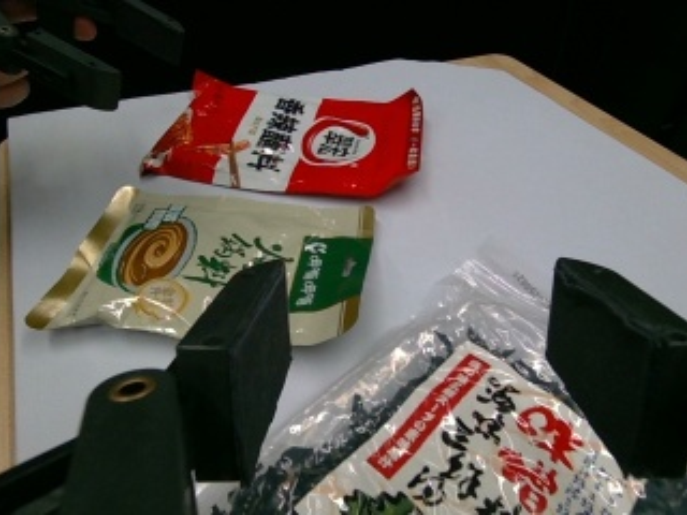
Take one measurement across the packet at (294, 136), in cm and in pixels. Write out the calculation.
Real span ≈ 20.4 cm
Edges: (172, 126), (420, 148)
Span in the image = √((420 − 172)² + (148 − 126)²) = 249 px
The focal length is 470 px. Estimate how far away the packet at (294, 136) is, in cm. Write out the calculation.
Distance = focal length × real span ÷ span in the image = 470 × 20.4 ÷ 249 = 38.5 cm
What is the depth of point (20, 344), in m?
0.251
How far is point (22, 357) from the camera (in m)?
0.245
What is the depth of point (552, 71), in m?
1.485
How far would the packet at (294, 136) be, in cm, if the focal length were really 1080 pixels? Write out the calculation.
Distance = focal length × real span ÷ span in the image = 1080 × 20.4 ÷ 249 = 88.5 cm
